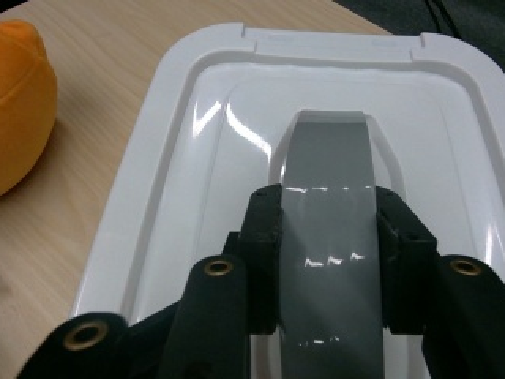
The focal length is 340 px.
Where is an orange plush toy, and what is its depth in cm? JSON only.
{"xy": [7, 82], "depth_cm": 22.4}
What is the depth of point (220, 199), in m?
0.188
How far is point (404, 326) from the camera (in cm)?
8.3
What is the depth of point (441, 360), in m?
0.070
